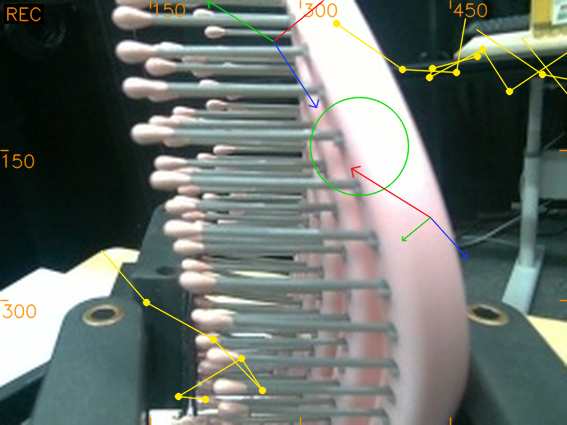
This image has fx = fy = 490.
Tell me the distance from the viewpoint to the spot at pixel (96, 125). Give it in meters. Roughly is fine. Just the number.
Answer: 1.3
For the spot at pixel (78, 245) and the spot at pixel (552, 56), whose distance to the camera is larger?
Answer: spot at pixel (78, 245)
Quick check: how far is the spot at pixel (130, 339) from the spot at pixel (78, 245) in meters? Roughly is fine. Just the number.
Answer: 1.4
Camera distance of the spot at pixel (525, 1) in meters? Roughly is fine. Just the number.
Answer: 1.4
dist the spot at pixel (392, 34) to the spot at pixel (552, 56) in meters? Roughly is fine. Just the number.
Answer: 0.7
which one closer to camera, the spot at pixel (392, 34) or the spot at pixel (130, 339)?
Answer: spot at pixel (130, 339)
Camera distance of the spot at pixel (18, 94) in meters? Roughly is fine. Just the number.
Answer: 1.1
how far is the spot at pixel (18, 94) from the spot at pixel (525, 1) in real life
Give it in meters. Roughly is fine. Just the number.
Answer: 1.3
